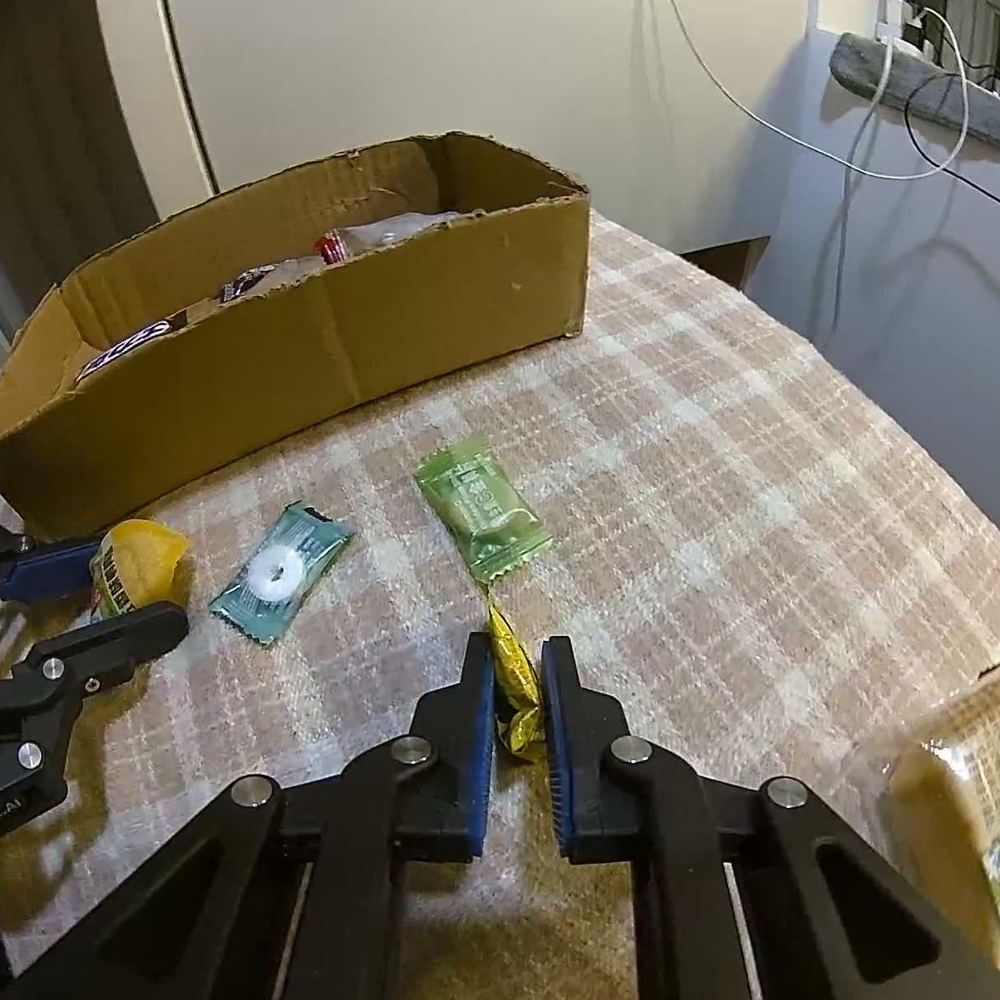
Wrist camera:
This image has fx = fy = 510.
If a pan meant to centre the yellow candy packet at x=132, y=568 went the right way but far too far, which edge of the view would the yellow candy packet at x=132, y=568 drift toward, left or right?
Right.
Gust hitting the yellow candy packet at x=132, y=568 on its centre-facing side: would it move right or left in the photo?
Left.
